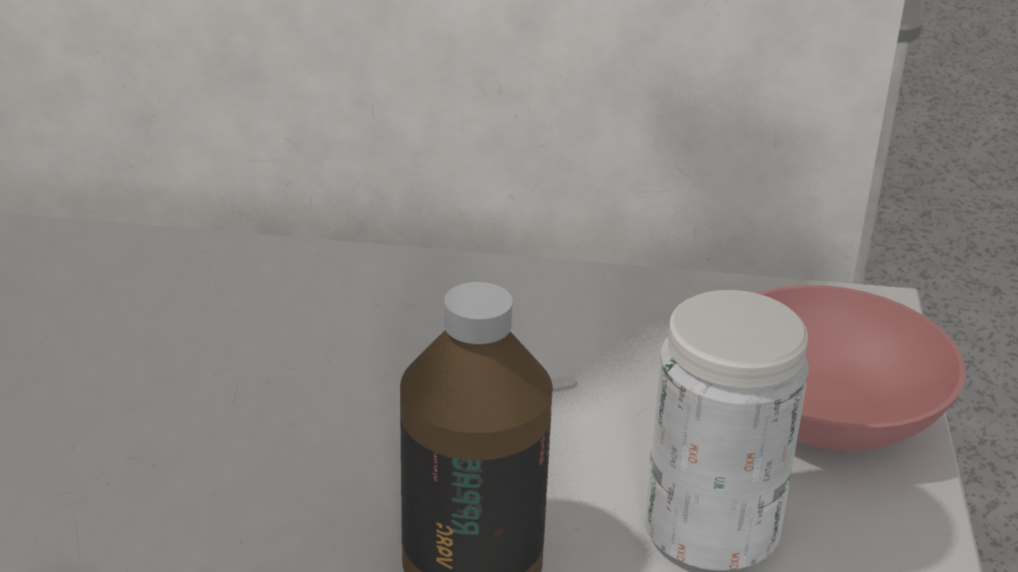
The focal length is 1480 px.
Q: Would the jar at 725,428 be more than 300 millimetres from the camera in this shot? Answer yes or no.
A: Yes
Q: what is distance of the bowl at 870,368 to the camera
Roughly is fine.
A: 863 millimetres
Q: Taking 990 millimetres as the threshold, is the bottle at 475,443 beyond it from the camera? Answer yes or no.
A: No
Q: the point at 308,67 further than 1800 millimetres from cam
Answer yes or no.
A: No
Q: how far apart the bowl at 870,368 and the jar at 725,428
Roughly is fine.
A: 221 millimetres
